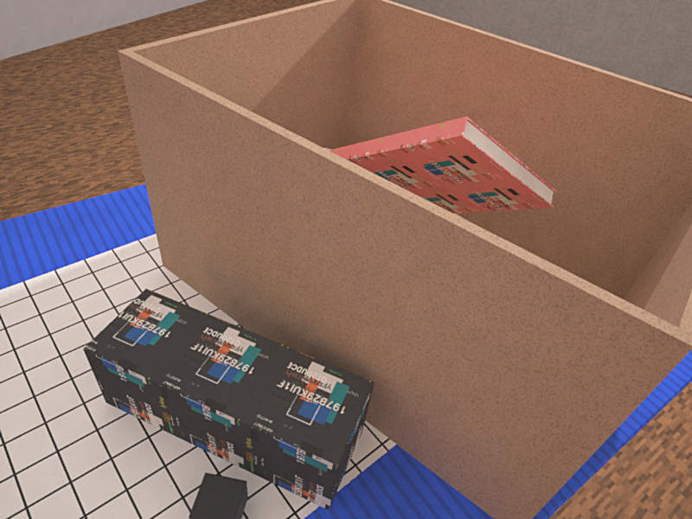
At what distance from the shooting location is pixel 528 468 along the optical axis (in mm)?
306

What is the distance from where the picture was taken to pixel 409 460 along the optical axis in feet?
1.26

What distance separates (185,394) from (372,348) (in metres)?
0.13

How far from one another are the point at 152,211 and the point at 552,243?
0.42 m

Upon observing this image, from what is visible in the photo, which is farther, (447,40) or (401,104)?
(401,104)

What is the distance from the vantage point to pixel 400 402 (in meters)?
0.36

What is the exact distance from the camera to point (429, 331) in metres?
0.30

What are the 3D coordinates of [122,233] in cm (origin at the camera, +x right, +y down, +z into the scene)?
(-24.7, -2.8, 54.2)

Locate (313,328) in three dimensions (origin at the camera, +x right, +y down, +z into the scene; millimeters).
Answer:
(-25, 54, 384)

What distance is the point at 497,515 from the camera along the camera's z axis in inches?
13.90

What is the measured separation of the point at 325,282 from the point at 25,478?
9.95 inches

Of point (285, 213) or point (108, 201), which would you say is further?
point (108, 201)

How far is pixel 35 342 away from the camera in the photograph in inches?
16.85

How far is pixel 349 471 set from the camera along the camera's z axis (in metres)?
0.37

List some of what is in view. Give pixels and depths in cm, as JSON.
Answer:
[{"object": "book", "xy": [453, 168], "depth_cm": 39.0}, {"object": "box", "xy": [233, 394], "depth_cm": 33.0}]

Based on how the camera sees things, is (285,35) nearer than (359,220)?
No

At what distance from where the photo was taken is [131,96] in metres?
0.38

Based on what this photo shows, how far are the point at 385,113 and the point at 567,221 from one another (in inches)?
9.67
